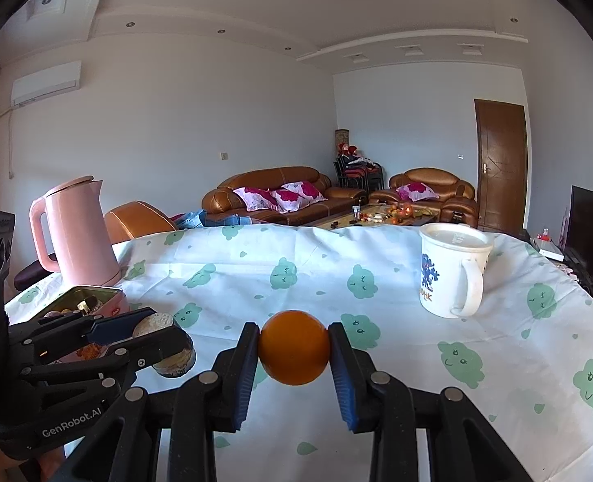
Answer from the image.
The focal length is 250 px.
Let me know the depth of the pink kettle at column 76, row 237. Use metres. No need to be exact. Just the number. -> 0.34
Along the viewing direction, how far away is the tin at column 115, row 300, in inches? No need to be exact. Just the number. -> 10
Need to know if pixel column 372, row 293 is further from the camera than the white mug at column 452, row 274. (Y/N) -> Y
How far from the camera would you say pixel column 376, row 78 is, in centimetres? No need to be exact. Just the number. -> 369
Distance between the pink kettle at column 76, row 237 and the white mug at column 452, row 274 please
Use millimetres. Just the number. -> 595
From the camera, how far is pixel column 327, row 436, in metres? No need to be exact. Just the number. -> 0.14
